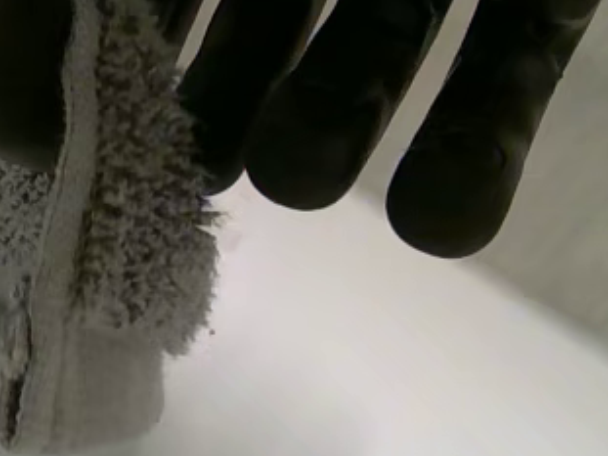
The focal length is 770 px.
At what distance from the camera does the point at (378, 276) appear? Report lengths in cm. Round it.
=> Approximately 48 centimetres.
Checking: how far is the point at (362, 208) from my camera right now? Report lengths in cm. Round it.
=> Approximately 56 centimetres.
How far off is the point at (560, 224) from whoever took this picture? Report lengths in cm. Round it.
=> Approximately 59 centimetres.
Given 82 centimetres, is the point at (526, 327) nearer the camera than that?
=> Yes.
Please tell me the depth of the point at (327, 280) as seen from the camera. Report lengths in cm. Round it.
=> Approximately 44 centimetres.
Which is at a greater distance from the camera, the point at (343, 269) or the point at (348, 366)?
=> The point at (343, 269).
